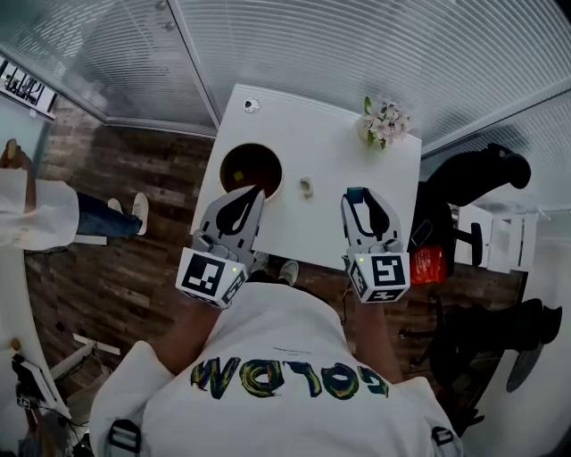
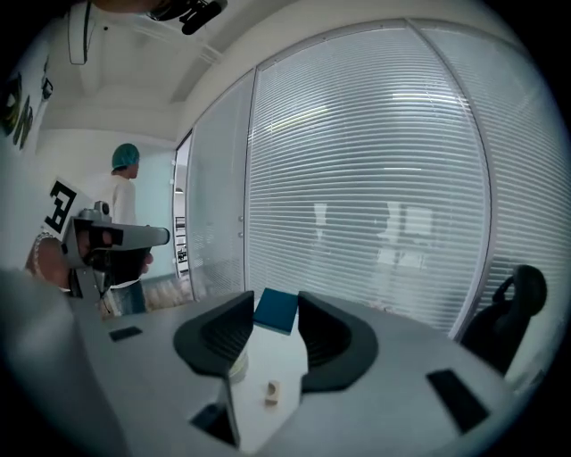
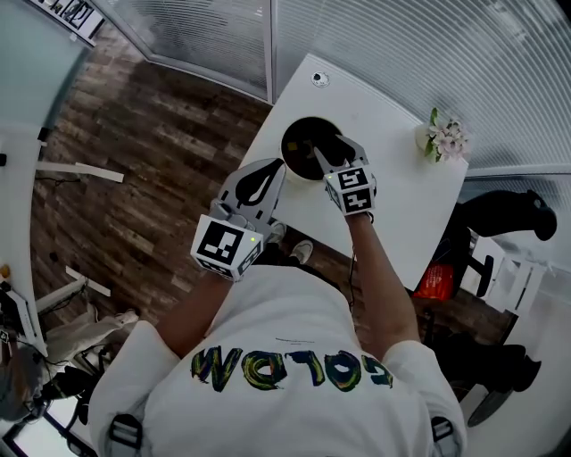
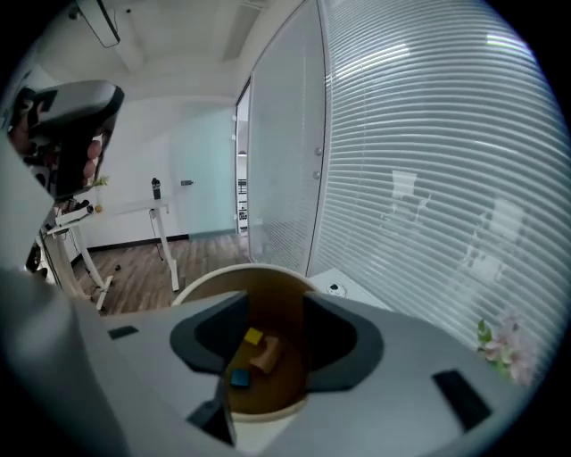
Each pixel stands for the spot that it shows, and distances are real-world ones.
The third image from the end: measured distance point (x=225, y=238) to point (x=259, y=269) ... 13.6 inches
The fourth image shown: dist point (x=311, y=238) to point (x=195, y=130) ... 90.7 inches
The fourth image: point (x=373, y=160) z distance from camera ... 13.3 inches
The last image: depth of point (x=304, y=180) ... 23.8 inches
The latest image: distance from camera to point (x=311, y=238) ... 23.9 inches
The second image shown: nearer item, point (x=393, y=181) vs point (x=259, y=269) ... point (x=393, y=181)
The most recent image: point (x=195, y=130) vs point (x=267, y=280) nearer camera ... point (x=267, y=280)
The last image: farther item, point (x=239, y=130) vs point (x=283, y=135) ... point (x=239, y=130)
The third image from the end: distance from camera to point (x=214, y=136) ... 38.1 inches
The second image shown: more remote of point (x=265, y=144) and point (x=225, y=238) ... point (x=225, y=238)
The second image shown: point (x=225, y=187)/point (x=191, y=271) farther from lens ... point (x=191, y=271)
